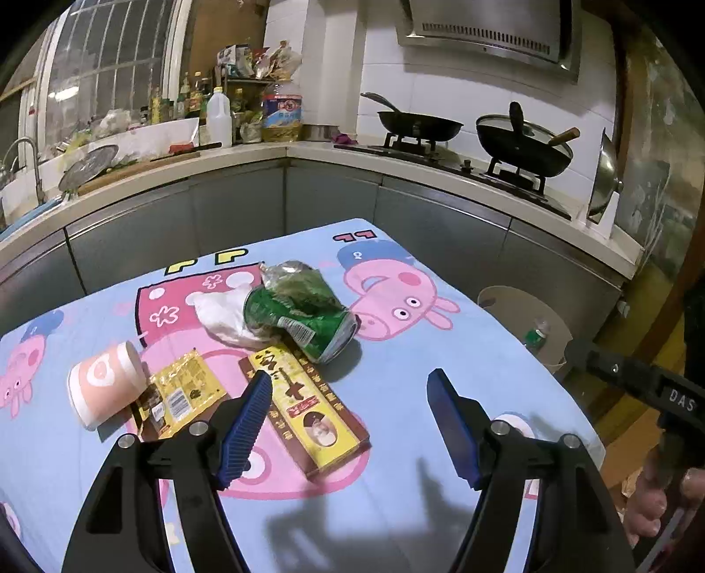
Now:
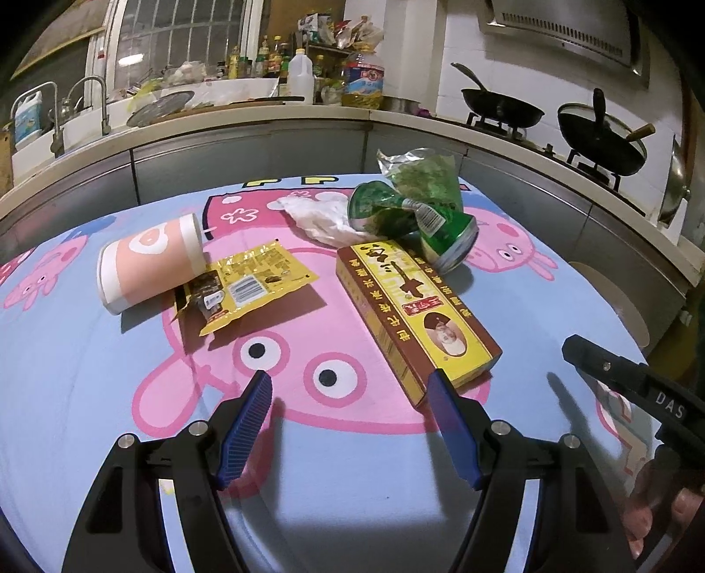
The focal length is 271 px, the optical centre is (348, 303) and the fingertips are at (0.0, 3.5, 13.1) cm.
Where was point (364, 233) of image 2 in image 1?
[259, 338]
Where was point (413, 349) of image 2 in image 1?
[294, 445]
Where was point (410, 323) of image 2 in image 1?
[292, 424]
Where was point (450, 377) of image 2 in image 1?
[321, 464]
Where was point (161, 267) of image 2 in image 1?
[115, 395]
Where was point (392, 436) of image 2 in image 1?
[295, 500]
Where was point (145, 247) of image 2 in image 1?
[99, 380]
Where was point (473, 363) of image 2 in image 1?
[342, 449]
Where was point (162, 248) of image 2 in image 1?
[111, 381]
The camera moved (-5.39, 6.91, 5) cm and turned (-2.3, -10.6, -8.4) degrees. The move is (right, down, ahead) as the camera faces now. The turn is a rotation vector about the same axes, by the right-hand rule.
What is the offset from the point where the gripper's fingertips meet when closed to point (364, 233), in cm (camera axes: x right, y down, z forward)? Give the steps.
In image 1: (259, 338)
Lens distortion: small
Corrected for the turn = (259, 338) rotated by (2.3, 10.6, 8.4) degrees = (309, 317)
Shift in y = 317 - 233 = 84 px
Pixels from centre = 317 - 303 = 14 px
Depth = (focal length * move down - pixels from centre * move ahead) / shift = (271 * 6.91 - 14 * 5) / 84 = (1872.61 - 70) / 84 = 1802.61 / 84 = 21.5 cm
Right of the camera ≈ 1.3 cm
Down from the camera ≈ -5.7 cm
Offset = (right, down, depth) - fingertips = (1.3, -5.7, 21.5) - (0.0, 3.5, 13.1) = (1.3, -9.2, 8.4) cm
Between the fingers? no
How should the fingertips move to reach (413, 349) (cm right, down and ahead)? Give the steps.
In image 1: (294, 445)
Lens distortion: too large to triangulate
Depth ≈ 13.6 cm
Right of the camera = (x - centre x) * depth / focal length = (413 - 348) * 13.6 / 271 = 3.3 cm
Down from the camera = (y - centre y) * depth / focal length = (349 - 303) * 13.6 / 271 = 2.3 cm
Offset = (right, down, depth) - fingertips = (3.3, 2.3, 13.6) - (0.0, 3.5, 13.1) = (3.3, -1.2, 0.5) cm
Between the fingers? maybe
